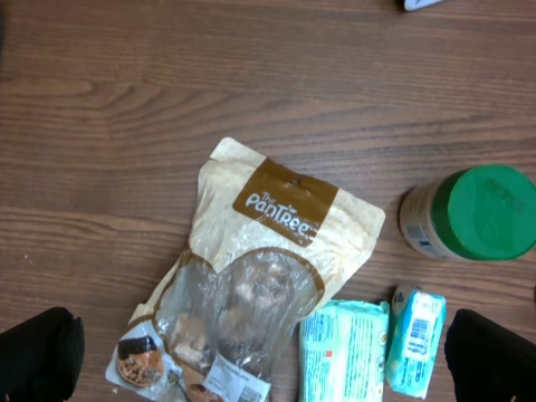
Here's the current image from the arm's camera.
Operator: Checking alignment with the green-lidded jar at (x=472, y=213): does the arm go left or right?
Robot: Right
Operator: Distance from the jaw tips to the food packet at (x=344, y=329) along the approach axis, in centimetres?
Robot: 14.4 cm
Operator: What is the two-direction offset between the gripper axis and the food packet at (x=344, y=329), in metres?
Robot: 0.074 m right / 0.146 m down
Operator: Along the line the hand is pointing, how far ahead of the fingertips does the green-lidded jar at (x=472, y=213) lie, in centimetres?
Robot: 14.3 cm
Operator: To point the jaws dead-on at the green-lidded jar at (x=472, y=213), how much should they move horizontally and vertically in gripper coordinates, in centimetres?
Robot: 14.8 cm right / 4.1 cm down
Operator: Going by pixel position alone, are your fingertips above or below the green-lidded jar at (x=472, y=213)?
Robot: Below
